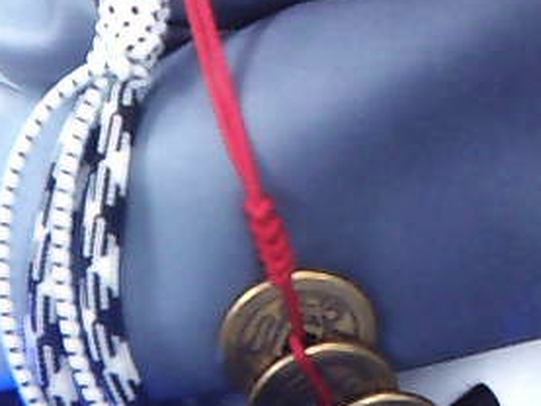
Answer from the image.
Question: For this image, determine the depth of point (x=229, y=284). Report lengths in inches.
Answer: It's 5.5 in away.

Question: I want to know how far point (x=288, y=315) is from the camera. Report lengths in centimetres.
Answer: Roughly 13.9 cm.

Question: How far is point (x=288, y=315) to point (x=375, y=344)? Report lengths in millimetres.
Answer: I'd say 16 mm.

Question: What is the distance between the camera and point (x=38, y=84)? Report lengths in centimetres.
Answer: Its depth is about 15.5 cm.

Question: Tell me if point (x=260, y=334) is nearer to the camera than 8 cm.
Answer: nope

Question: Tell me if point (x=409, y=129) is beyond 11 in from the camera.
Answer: nope

